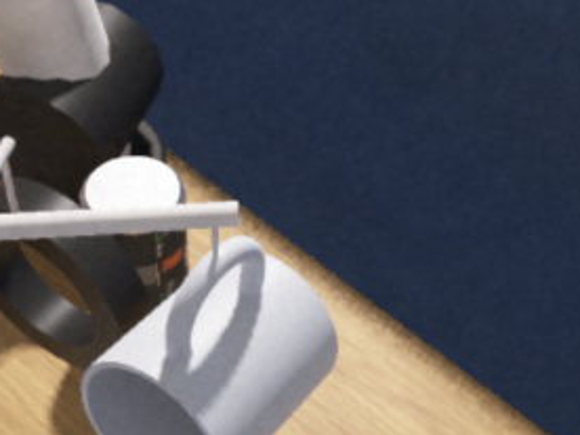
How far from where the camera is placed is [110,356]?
0.396 meters

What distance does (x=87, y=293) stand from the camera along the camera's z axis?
20.74 inches

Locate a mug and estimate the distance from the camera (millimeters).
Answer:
(211,373), 388 millimeters

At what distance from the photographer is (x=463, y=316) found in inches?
38.71

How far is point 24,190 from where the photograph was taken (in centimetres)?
53.2

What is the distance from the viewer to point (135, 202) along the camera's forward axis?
0.663 metres
